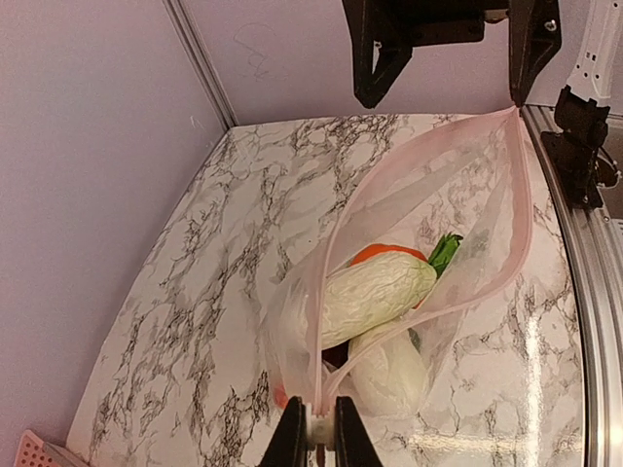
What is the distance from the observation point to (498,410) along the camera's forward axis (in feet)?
0.932

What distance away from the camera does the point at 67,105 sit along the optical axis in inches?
15.80

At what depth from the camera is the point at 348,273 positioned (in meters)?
0.236

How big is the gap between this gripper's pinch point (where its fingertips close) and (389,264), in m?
0.154

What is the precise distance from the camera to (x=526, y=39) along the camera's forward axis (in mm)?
105

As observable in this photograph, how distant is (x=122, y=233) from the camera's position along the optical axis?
537 millimetres

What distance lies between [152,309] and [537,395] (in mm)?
561

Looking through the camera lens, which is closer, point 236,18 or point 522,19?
point 522,19

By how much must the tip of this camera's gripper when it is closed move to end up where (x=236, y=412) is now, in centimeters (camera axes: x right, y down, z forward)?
(-10.1, 15.8, 26.4)

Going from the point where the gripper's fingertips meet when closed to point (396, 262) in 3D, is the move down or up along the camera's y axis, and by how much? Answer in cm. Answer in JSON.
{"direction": "up", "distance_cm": 3.7}

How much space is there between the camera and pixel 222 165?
696mm

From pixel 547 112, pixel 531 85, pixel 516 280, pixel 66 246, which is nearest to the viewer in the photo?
pixel 531 85

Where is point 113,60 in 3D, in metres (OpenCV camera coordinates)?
(-0.382, -0.335, 0.470)

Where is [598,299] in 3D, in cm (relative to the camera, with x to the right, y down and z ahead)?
(36.5, 7.7, 31.5)

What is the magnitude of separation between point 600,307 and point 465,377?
209 millimetres

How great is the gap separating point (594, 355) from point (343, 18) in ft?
2.287

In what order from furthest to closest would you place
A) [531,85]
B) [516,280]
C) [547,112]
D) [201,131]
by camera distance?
1. [201,131]
2. [547,112]
3. [516,280]
4. [531,85]

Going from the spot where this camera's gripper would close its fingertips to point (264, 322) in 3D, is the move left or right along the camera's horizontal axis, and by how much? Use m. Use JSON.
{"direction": "left", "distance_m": 0.073}

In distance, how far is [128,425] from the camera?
0.367 metres

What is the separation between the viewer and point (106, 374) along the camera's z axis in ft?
1.408

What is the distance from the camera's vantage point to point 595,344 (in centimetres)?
28.5

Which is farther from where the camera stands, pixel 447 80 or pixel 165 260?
pixel 447 80

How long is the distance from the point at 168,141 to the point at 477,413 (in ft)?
2.365

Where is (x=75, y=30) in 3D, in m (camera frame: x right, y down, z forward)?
(-0.416, -0.359, 0.377)

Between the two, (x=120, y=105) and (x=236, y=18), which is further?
(x=236, y=18)

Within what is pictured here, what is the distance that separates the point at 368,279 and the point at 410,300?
0.121ft

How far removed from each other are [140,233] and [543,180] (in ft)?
2.427
